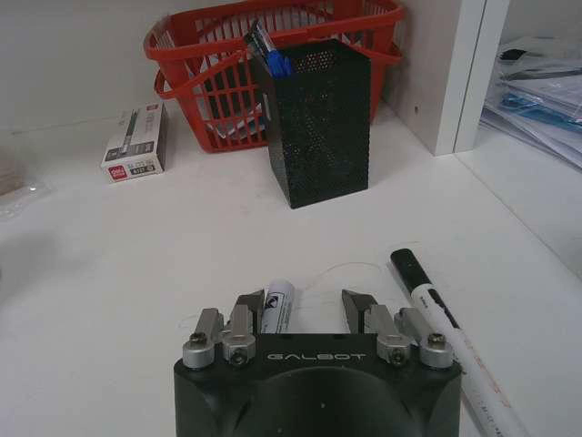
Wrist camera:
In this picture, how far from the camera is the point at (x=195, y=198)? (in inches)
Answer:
13.1in
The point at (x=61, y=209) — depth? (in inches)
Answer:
13.6in
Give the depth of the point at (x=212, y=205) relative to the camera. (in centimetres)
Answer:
32.2cm
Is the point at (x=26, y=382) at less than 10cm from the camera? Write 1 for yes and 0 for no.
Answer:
0
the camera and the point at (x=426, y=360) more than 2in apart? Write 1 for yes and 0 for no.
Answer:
1
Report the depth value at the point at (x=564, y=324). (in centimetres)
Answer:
20.0cm
